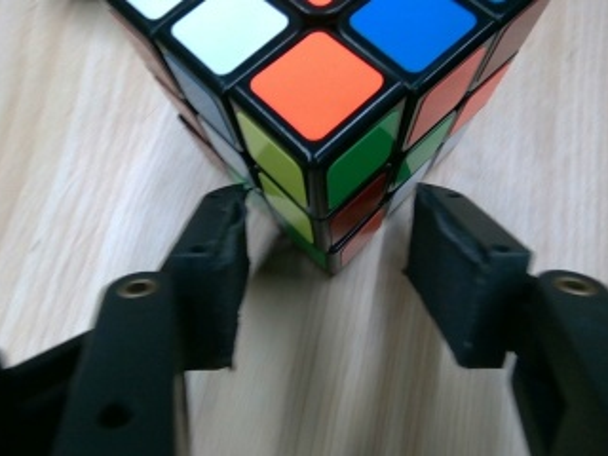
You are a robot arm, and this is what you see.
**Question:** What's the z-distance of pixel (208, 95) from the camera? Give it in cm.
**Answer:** Pixel (208, 95) sits 6.4 cm from the camera.

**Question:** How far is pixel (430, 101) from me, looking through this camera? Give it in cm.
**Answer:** From the lens, pixel (430, 101) is about 6.3 cm away.

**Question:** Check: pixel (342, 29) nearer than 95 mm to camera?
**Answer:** yes

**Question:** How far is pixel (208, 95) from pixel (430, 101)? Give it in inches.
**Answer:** The distance from pixel (208, 95) to pixel (430, 101) is 1.4 in.

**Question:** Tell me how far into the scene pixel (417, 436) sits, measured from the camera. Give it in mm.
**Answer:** Along the camera's viewing axis, pixel (417, 436) is 97 mm out.

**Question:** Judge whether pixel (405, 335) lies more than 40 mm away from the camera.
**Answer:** yes

